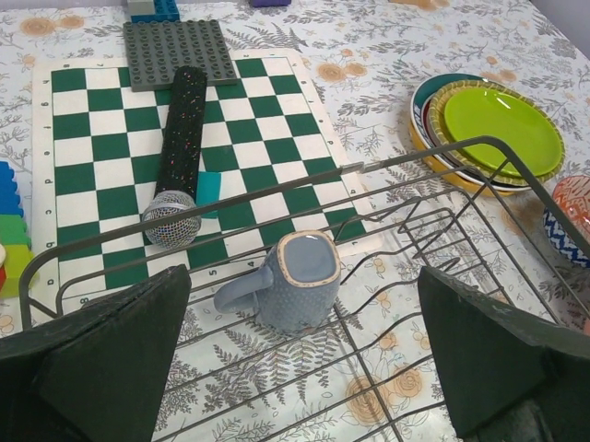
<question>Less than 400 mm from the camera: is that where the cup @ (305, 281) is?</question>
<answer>Yes.</answer>
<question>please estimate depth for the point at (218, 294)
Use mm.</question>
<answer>I'd say 292 mm.</answer>
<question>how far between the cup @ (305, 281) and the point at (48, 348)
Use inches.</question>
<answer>I'd say 7.8 in.</answer>
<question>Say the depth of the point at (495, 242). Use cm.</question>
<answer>Close to 44.5 cm.</answer>
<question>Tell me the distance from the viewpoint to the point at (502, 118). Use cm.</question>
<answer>Roughly 51.2 cm.</answer>
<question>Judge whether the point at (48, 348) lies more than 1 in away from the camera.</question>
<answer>Yes.</answer>
